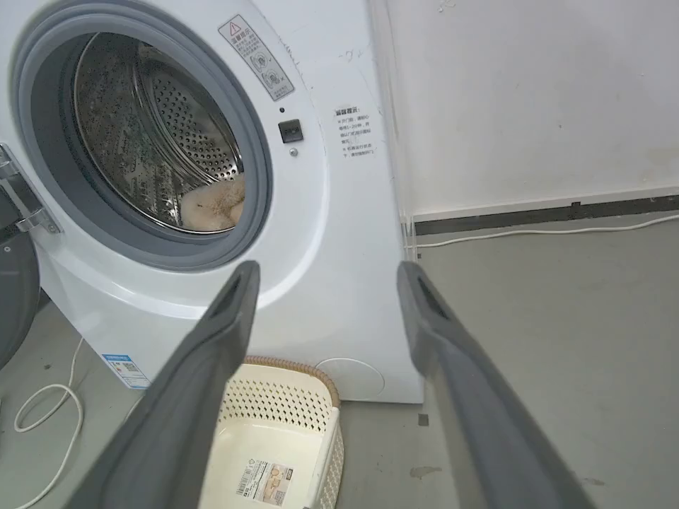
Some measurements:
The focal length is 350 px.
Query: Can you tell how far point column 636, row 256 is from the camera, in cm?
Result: It's roughly 76.4 cm from the lens.
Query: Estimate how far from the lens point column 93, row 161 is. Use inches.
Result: Roughly 20.0 in from the viewpoint.
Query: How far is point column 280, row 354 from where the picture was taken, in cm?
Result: Depth: 54.5 cm.
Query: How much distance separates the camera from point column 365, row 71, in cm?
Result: Around 29.5 cm.
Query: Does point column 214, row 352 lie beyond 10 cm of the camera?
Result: nope
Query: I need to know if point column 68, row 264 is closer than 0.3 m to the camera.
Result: nope
